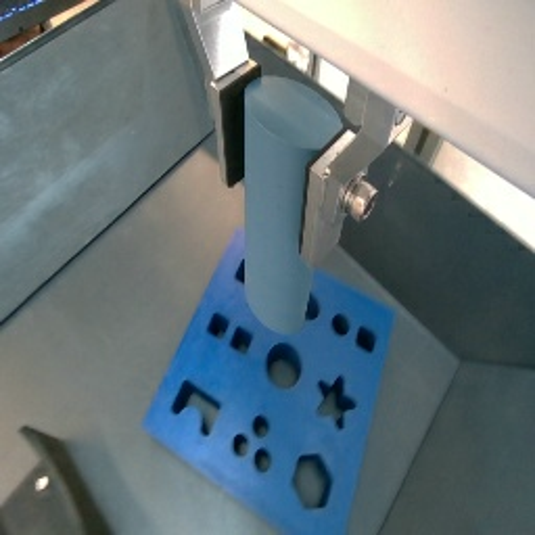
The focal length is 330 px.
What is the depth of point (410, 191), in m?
0.402
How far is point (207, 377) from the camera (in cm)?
38.2
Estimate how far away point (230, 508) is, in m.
0.375
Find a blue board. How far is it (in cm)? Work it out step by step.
Location: (278, 423)
Endpoints: (182, 342), (367, 435)
Apparent size = sqrt((367 - 182)^2 + (435 - 342)^2) = 207 px
Real size ≈ 22.8 cm
Distance = focal length * real size / apparent size = 330 * 22.8 / 207 = 36.3 cm
